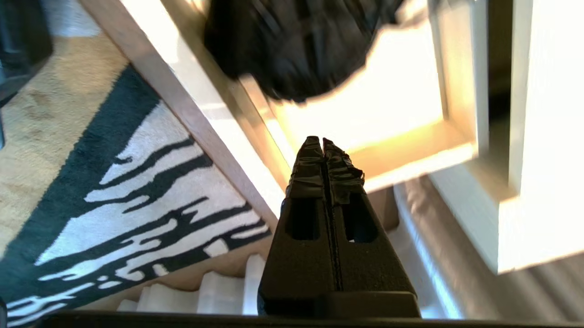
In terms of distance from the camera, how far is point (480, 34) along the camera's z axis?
243 millimetres

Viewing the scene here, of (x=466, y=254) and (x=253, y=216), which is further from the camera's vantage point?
(x=253, y=216)

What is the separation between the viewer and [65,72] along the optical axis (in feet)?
1.77

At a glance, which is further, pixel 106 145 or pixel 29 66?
pixel 106 145

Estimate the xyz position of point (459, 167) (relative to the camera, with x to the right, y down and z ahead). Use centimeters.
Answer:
(18.5, 0.2, 32.2)

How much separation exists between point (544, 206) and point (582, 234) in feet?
0.30

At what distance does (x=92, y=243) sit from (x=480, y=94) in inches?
37.67

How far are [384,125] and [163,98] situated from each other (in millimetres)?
453

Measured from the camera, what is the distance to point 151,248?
0.85 m

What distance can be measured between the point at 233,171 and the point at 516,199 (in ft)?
1.91

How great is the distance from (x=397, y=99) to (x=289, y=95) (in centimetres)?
15.2

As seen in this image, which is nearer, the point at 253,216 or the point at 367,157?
the point at 367,157

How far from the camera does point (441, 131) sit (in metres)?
0.34

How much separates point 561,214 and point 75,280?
1162mm

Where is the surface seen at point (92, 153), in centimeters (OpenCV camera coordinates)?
(-44.6, -2.8, 64.9)

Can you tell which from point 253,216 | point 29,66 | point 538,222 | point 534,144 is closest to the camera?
point 534,144

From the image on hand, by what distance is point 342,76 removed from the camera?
0.25 meters

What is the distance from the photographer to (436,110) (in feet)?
1.16

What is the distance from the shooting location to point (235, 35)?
8.49 inches

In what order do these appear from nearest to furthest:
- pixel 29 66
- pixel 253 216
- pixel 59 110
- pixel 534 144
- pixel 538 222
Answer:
1. pixel 534 144
2. pixel 538 222
3. pixel 29 66
4. pixel 59 110
5. pixel 253 216

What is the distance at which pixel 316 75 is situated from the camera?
24.3 centimetres

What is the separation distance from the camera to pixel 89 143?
0.63 m

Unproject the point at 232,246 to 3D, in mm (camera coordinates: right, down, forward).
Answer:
(-184, 246, 888)
